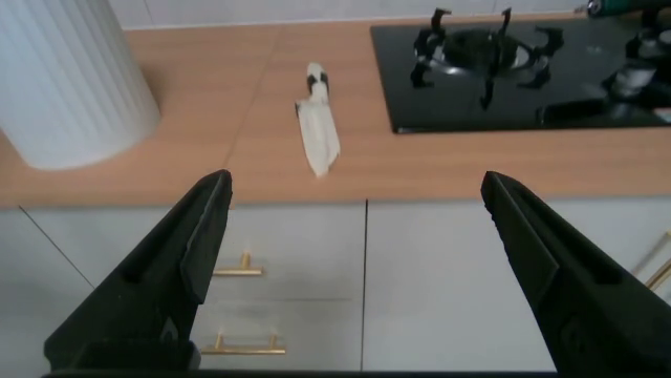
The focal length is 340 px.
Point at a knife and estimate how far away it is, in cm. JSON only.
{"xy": [316, 119], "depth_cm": 41.1}
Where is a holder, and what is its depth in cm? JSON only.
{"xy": [68, 85], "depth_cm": 33.6}
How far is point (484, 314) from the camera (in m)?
0.55
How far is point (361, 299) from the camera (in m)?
0.52
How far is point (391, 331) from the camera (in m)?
0.59
